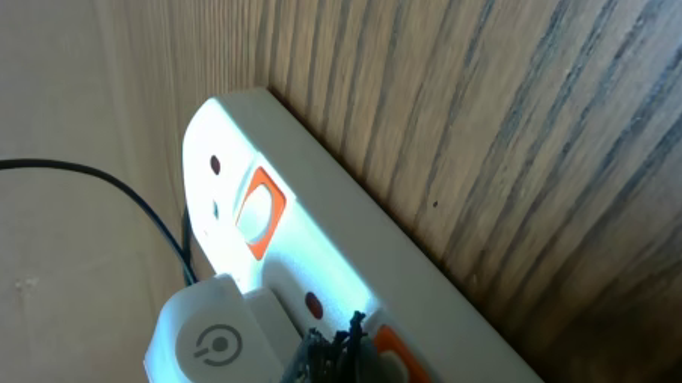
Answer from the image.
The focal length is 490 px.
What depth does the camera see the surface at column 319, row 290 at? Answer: I'd estimate 11.2 cm.
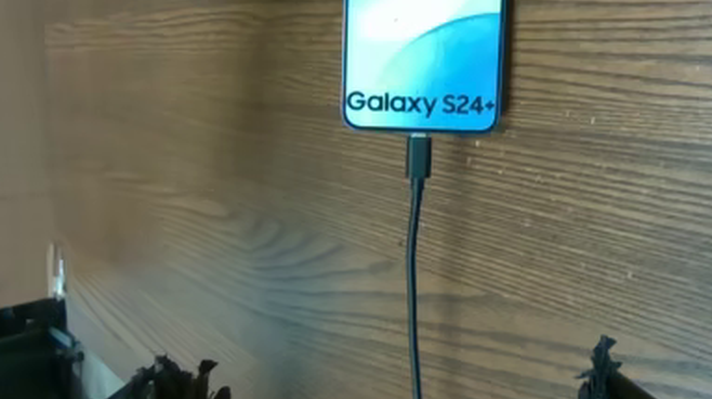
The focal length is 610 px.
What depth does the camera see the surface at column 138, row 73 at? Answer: I'd estimate 60.5 cm.
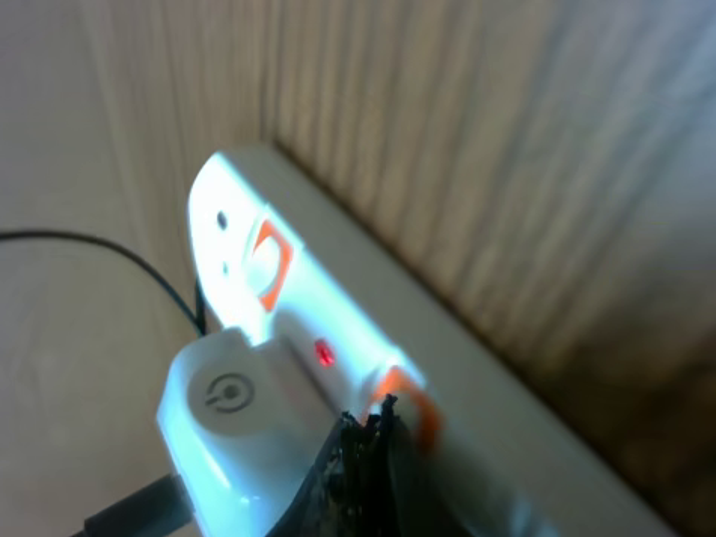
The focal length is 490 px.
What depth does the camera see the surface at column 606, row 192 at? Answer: I'd estimate 7.1 cm.
